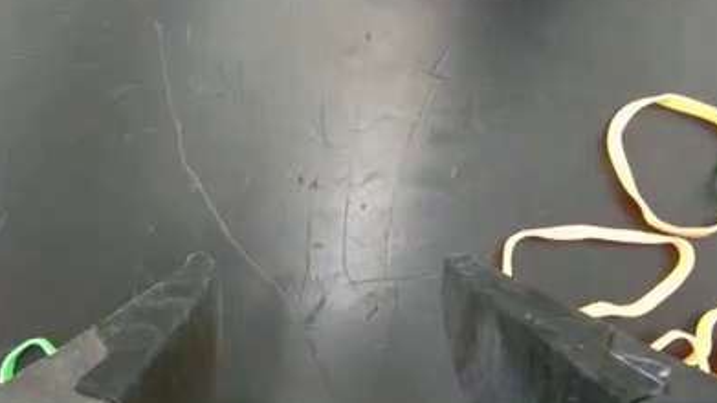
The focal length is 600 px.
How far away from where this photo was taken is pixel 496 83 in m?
0.241

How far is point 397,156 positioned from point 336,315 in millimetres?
64

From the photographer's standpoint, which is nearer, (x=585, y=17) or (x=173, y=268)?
(x=173, y=268)

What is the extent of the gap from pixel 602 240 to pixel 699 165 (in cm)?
5.3

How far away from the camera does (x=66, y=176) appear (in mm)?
202

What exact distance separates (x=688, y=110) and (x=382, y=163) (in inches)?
5.01

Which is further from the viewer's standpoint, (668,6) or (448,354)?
(668,6)

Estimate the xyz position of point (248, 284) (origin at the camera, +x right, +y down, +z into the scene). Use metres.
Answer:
(-0.040, 0.030, 0.211)

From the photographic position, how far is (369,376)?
0.216 metres

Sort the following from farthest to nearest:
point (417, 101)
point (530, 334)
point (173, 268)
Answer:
point (417, 101) → point (173, 268) → point (530, 334)

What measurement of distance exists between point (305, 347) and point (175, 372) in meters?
0.143

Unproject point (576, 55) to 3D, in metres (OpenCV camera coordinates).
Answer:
(0.087, -0.059, 0.249)

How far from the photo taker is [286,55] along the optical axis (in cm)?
22.5

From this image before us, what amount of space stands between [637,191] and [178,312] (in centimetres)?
21.1

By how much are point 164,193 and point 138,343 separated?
14.9 cm

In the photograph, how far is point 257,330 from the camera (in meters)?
0.210

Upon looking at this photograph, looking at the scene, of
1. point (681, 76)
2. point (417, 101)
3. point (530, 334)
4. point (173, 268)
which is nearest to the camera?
point (530, 334)

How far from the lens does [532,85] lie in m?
0.244

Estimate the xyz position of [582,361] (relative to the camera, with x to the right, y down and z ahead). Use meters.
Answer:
(0.025, 0.018, 0.071)

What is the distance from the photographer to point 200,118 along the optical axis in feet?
0.707

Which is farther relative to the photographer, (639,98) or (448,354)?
(639,98)

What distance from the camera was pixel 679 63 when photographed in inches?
10.17

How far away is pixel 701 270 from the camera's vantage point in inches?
9.73
